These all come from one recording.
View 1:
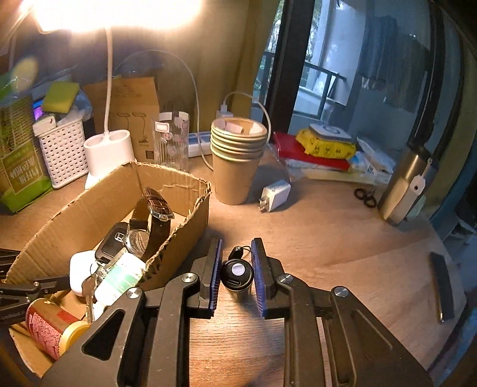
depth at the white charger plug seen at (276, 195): 25.5 centimeters
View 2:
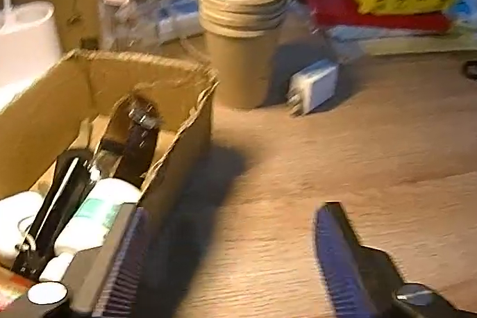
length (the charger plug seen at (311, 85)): 5.8 centimeters
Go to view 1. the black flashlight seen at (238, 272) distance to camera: 10.4 centimeters
